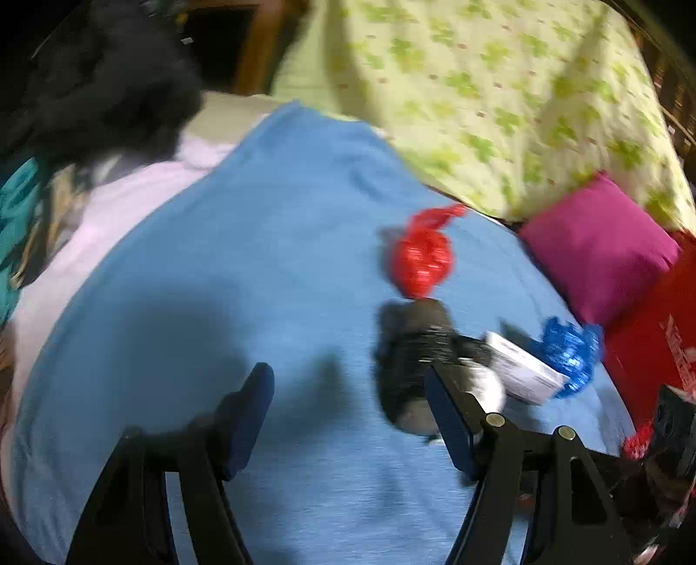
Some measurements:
Taking depth into account, what's the distance between point <334, 300> and point <399, 471>?
=> 14.3 centimetres.
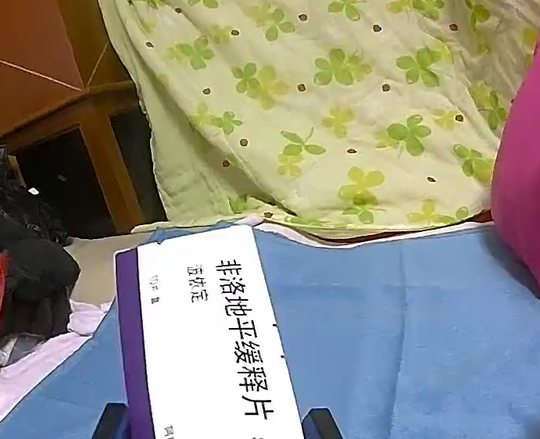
Taking depth into account, what's the distance between point <316, 51> and point <211, 394>?
=> 109.4 centimetres.
